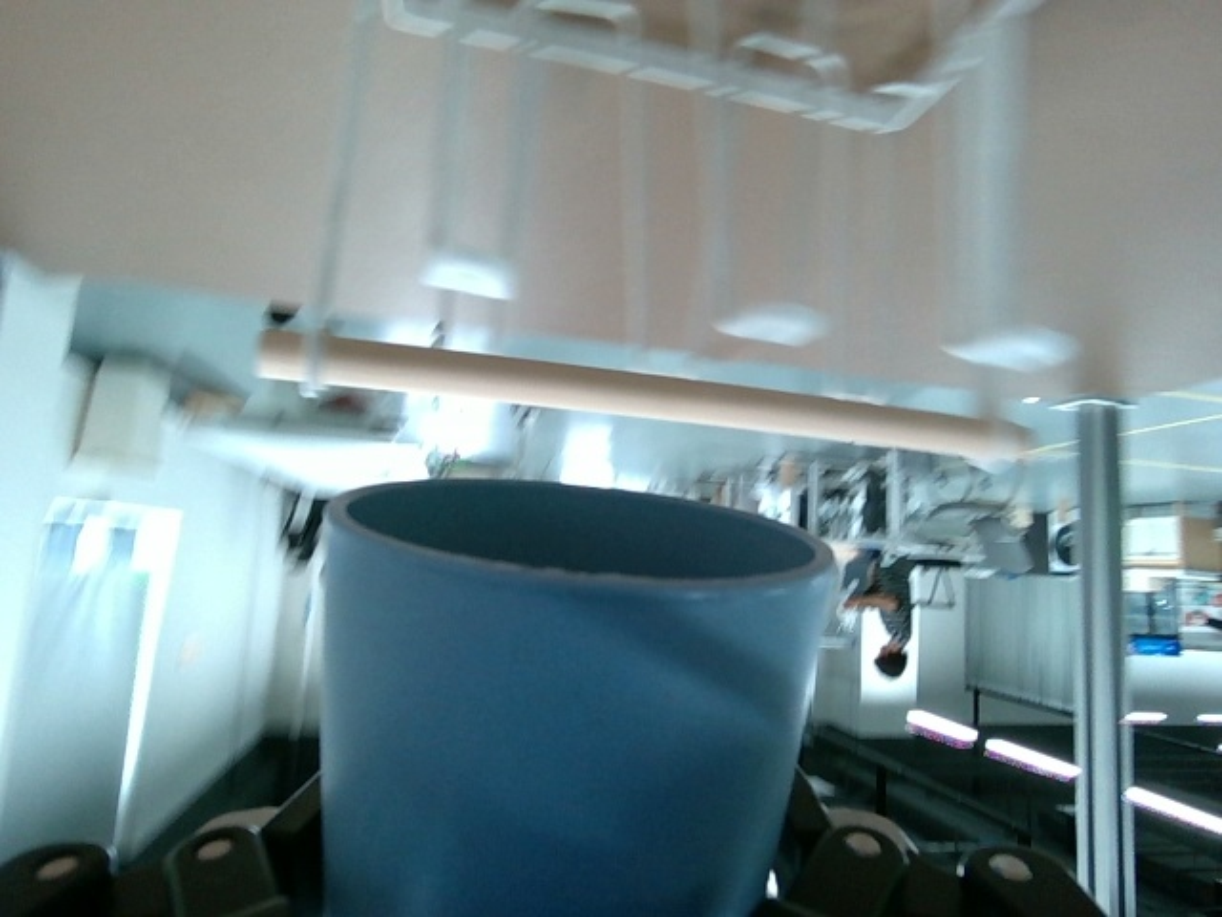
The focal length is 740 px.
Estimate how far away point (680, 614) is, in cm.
8.1
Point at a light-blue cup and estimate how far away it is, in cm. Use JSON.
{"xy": [569, 669], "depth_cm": 8.0}
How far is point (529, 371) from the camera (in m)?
0.210
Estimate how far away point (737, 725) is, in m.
0.089
